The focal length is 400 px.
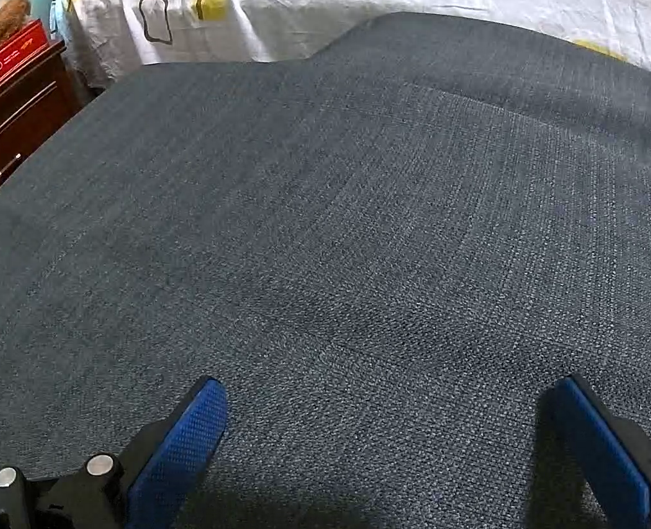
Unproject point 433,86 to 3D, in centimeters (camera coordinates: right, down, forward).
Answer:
(6.4, -11.2, 22.4)

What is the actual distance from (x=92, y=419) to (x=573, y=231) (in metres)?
0.20

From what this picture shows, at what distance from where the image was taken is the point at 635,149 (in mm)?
172

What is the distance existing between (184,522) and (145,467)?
0.04 meters

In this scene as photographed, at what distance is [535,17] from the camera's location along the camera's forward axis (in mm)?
313

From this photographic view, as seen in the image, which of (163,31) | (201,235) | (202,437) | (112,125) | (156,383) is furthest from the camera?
(163,31)

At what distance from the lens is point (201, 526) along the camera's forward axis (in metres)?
0.09

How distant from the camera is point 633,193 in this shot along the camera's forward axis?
0.14m

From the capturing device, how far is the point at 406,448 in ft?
0.33

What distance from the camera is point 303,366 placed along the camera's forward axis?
0.12m

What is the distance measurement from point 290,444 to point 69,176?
21.4 centimetres

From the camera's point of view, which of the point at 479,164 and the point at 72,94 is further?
the point at 72,94

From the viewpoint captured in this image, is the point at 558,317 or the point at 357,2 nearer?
the point at 558,317

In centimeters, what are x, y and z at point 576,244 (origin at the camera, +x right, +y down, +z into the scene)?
(9.7, -0.8, 13.2)

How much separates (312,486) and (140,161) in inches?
7.34

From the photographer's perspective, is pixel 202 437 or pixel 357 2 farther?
pixel 357 2

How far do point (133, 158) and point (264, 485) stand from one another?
7.33 inches

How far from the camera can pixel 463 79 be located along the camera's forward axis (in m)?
0.23

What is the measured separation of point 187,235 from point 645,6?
45.7 centimetres

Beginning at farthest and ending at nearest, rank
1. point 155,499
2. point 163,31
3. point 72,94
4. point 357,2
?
point 72,94
point 163,31
point 357,2
point 155,499

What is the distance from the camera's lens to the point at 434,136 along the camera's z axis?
18.0 cm

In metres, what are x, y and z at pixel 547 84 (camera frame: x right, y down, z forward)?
(0.152, -0.130, 0.226)

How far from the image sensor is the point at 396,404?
107mm
